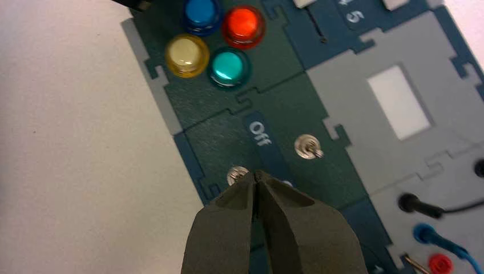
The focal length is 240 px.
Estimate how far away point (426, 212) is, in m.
0.147
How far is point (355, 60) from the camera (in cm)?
17.5
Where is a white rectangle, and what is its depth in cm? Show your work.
Pixel: (399, 103)
Opposite edges: (382, 71), (415, 133)
Size in pixels = sqrt((415 - 382)**2 + (133 - 71)**2) = 70 px
True size ~ 5.0 cm
Depth = focal length * true size / size in pixels = 240 * 5.0 / 70 = 17.1 cm
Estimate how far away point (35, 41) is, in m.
0.199
